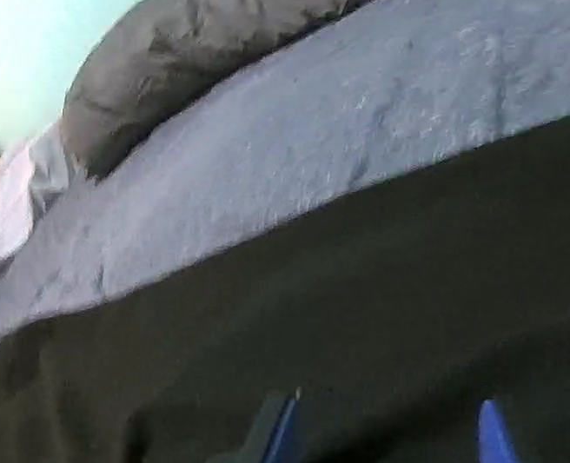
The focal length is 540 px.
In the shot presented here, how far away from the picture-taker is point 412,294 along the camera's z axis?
0.728ft

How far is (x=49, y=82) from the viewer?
1597mm

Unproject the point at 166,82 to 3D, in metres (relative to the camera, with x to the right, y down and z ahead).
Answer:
(-0.225, -0.274, 0.945)

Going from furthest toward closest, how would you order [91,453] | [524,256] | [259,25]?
[259,25]
[91,453]
[524,256]

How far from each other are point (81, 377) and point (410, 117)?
0.322m

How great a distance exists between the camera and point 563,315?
0.546 ft

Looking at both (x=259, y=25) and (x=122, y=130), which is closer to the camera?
(x=259, y=25)

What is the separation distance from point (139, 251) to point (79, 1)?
1133 millimetres

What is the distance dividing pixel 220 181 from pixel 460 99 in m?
0.277

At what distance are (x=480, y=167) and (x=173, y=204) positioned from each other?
43.0cm

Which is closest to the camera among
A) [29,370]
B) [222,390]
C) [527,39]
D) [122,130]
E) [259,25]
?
[222,390]

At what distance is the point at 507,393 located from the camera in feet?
0.535

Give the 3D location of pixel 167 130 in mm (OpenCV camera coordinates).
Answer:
(-219, -184, 955)

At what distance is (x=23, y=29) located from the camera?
148.9 centimetres

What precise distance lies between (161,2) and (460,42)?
718 mm

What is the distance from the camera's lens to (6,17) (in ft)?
4.825

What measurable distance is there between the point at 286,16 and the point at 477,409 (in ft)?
2.576

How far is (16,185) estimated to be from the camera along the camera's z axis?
1.296 meters

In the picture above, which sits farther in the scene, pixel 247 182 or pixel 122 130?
pixel 122 130

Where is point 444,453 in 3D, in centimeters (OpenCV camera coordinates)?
(5.3, 7.6, 16.7)

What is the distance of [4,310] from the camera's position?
0.841 meters

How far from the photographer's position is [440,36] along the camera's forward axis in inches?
20.23

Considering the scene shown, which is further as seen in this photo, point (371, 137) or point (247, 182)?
point (247, 182)
